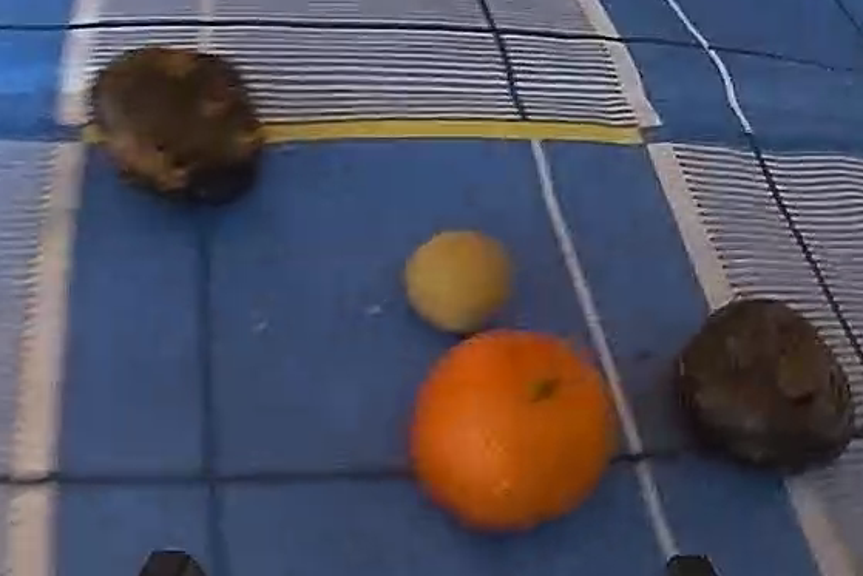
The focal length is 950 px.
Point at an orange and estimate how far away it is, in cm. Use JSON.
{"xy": [513, 440], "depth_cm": 17.6}
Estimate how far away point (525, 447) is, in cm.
17.6
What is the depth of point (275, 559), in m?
0.183
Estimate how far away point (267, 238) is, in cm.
23.6
